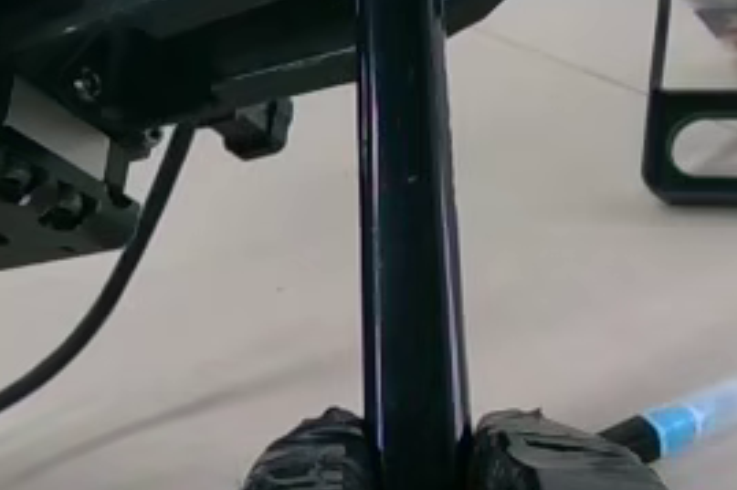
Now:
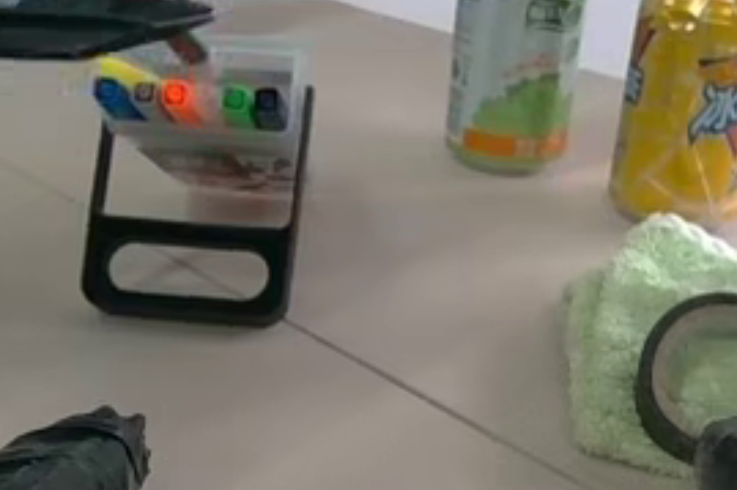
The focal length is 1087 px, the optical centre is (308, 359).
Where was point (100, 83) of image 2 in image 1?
out of view
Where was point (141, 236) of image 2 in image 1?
[709, 111]
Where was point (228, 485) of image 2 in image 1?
out of view
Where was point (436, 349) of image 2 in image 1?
out of view
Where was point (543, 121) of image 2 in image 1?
out of view
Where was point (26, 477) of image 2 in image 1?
on the gripper
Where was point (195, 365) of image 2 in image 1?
out of view
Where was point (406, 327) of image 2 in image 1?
out of view
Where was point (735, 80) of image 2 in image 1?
out of view
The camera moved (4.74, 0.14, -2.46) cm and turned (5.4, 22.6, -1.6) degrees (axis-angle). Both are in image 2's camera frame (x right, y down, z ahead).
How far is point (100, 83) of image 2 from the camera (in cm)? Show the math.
In image 1: out of view, so can't triangulate
Estimated depth: about 37.3 cm
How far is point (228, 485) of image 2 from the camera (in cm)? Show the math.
In image 1: out of view, so can't triangulate
Estimated depth: about 31.4 cm
